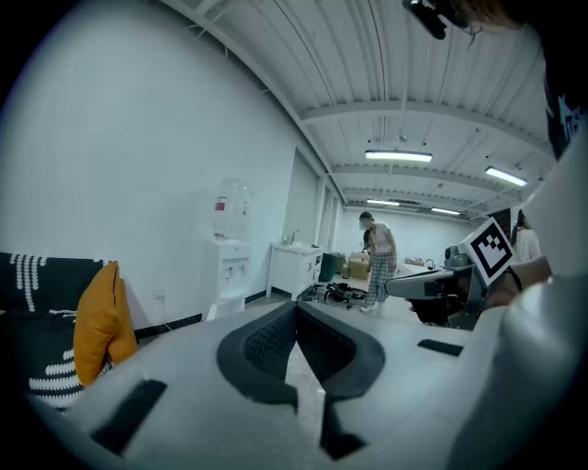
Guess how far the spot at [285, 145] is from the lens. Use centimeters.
Approx. 187.5 centimeters.
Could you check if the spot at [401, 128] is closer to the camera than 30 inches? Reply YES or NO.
NO.
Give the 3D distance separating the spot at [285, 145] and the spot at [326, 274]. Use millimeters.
Approx. 2484 millimeters.
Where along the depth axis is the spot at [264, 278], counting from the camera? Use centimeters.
Approx. 186.9 centimeters.
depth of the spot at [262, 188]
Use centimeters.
Approx. 162.8 centimeters.
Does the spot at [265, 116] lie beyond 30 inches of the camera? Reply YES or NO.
YES.
